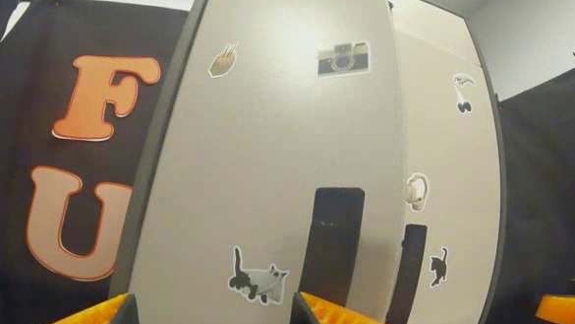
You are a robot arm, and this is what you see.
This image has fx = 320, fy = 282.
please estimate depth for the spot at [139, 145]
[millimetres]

About 825 millimetres.

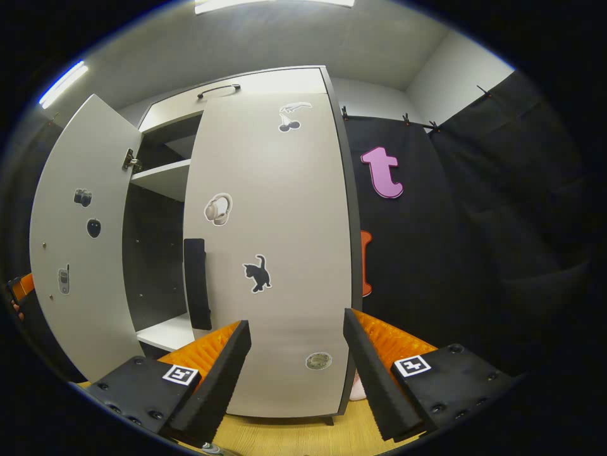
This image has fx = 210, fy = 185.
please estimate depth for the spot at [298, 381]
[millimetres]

About 234 millimetres.

